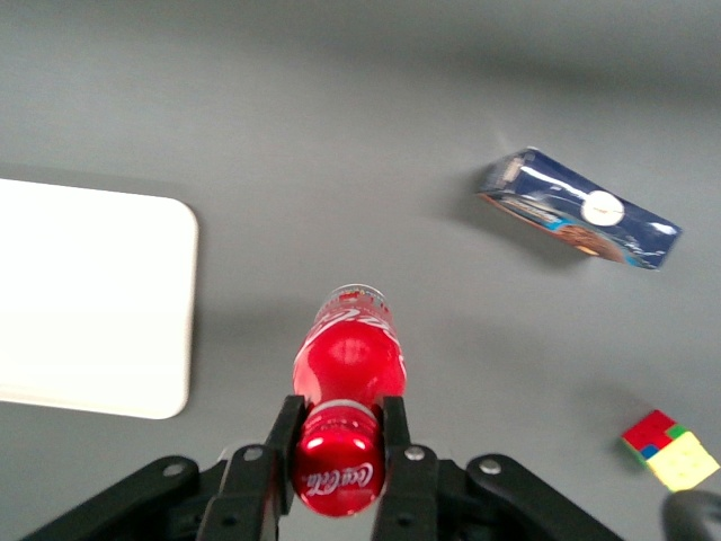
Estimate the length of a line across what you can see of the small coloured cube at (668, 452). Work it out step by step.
Real span ≈ 6.0 cm
Edge pixels: (650, 469), (691, 432)
Apparent span = √((691 - 650)² + (469 - 432)²) = 55 px
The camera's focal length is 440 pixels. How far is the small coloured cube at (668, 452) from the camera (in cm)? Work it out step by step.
Distance from the camera = focal length × real span / apparent span = 440 × 6.0 / 55 = 48.0 cm
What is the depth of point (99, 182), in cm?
49.8
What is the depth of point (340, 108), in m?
0.48
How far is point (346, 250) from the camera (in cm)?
50.4
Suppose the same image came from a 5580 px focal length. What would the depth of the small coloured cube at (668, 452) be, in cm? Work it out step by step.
Distance from the camera = focal length × real span / apparent span = 5580 × 6.0 / 55 = 608.7 cm
